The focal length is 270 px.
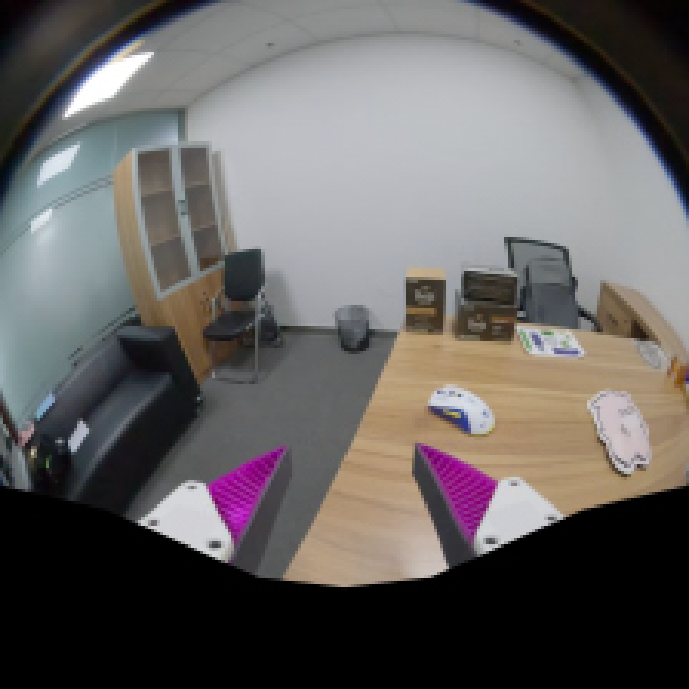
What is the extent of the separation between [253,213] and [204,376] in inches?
54.13

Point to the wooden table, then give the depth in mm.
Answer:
[416,524], 268 mm

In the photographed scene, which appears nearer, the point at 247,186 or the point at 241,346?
the point at 247,186

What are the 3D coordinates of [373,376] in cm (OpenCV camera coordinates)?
(18.8, 21.6, 175.6)

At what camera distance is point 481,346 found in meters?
0.585

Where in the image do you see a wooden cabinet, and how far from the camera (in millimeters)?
(173, 232), 1492 millimeters

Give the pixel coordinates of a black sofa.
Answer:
(109, 416)

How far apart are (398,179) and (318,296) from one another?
43.68 inches

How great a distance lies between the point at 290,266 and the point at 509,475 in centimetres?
209.4

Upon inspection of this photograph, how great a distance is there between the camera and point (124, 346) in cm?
135.8

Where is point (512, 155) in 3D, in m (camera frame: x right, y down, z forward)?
(1.067, -1.203, 1.116)

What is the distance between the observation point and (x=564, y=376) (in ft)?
1.441

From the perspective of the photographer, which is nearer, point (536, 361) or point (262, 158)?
point (536, 361)

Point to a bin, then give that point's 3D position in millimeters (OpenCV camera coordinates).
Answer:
(355, 327), at (73, -116, 1922)

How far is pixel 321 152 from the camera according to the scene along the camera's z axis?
5.050ft

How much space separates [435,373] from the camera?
0.523 metres

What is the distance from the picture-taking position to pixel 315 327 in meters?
2.323

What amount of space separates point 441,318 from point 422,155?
138.2cm

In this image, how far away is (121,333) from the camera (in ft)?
4.370

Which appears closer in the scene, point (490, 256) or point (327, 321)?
point (490, 256)

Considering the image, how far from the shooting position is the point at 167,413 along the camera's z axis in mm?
1260
